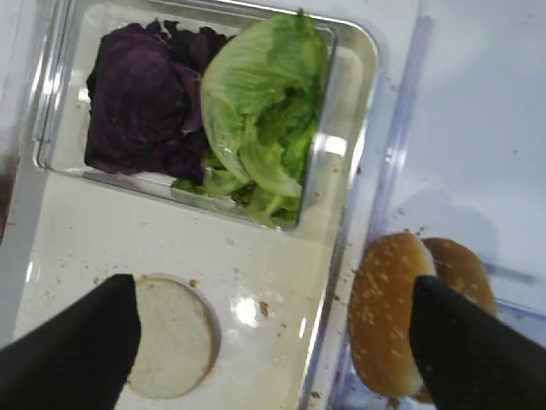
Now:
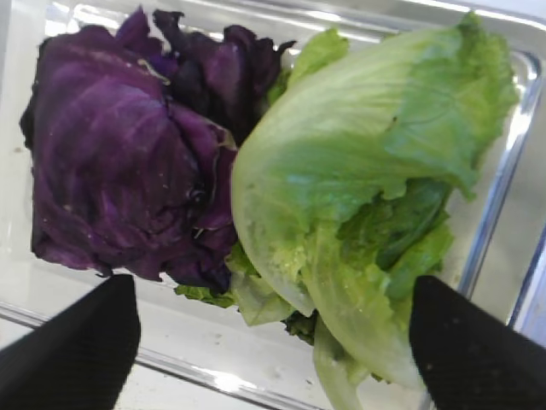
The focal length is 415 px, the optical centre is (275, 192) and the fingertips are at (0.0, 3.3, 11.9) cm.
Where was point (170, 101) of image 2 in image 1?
[170, 58]
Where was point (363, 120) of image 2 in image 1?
[256, 54]
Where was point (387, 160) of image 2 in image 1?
[271, 76]
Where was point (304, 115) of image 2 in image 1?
[231, 54]
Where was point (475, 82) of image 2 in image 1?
[307, 40]
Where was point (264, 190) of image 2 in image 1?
[216, 96]
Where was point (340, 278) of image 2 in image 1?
[258, 149]
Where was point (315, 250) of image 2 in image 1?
[245, 136]
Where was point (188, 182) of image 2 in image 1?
[179, 97]
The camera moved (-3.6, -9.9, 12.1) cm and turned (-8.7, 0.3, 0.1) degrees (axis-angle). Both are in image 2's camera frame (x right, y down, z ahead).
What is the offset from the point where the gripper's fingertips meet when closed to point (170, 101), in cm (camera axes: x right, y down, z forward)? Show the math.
Same point in image 1: (170, 58)
Lens distortion: small
Corrected for the turn = (170, 58) rotated by (8.7, -0.3, -0.1) degrees = (161, -16)
Parallax in y = -16 − 101 = -117 px
Pixels from centre = -16 − 192 = -208 px
Depth = (focal length × move down − pixels from centre × move ahead) ÷ parallax = (415 × (-9.9) − (-208) × 12.1) ÷ (-117) = (-4108.5 − (-2516.8)) ÷ (-117) = -1591.7 ÷ (-117) = 13.6 cm
Right of the camera = (x − centre x) × depth ÷ focal length = (170 − 275) × 13.6 ÷ 415 = -3.4 cm
Down from the camera = (y − centre y) × depth ÷ focal length = (101 − 192) × 13.6 ÷ 415 = -3.0 cm
Offset = (right, down, depth) − fingertips = (-3.4, -3.0, 13.6) − (0.0, 3.3, 11.9) = (-3.4, -6.3, 1.7) cm
Between the fingers? no
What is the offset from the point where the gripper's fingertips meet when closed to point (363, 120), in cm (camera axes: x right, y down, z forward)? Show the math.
Same point in image 1: (256, 54)
Lens distortion: small
Corrected for the turn = (256, 54) rotated by (8.7, -0.3, -0.1) degrees = (252, -20)
Parallax in y = -20 − 120 = -140 px
Pixels from centre = -20 − 192 = -212 px
Depth = (focal length × move down − pixels from centre × move ahead) ÷ parallax = (415 × (-9.9) − (-212) × 12.1) ÷ (-140) = (-4108.5 − (-2565.2)) ÷ (-140) = -1543.3 ÷ (-140) = 11.0 cm
Right of the camera = (x − centre x) × depth ÷ focal length = (363 − 275) × 11.0 ÷ 415 = 2.3 cm
Down from the camera = (y − centre y) × depth ÷ focal length = (120 − 192) × 11.0 ÷ 415 = -1.9 cm
Offset = (right, down, depth) − fingertips = (2.3, -1.9, 11.0) − (0.0, 3.3, 11.9) = (2.3, -5.2, -0.9) cm
Between the fingers? no
